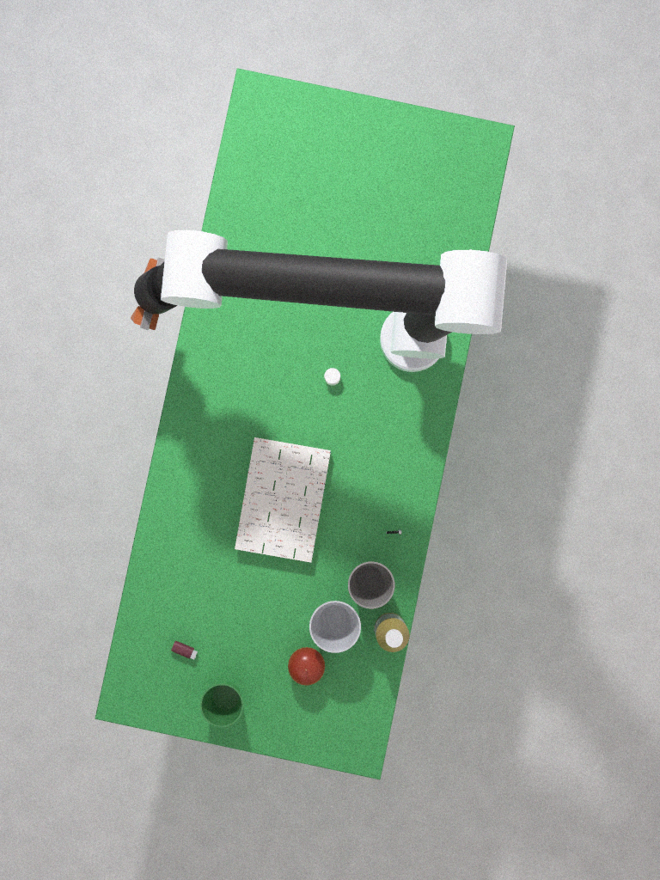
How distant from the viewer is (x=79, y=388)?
2.644 meters

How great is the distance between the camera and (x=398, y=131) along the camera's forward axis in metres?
2.008

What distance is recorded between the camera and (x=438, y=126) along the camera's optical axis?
79.05 inches

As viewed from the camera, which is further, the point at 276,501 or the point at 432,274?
the point at 276,501

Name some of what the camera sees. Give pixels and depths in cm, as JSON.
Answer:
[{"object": "cup", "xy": [222, 704], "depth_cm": 195.5}]

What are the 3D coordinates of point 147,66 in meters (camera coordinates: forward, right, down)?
(2.681, -0.463, -0.947)

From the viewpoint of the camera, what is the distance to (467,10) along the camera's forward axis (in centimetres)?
268.7

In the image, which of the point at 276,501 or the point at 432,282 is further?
the point at 276,501

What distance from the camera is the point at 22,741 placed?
102.52 inches

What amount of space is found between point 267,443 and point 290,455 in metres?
0.049

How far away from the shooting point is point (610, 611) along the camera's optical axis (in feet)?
8.590

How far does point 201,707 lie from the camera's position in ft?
6.158

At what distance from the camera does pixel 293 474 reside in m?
1.950

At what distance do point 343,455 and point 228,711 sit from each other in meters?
0.518

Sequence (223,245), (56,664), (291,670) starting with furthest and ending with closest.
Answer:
1. (56,664)
2. (291,670)
3. (223,245)

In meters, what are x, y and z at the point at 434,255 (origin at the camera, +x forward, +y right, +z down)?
(1.997, 0.197, -0.348)

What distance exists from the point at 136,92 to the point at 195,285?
1.307 m

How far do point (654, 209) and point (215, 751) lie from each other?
5.713ft
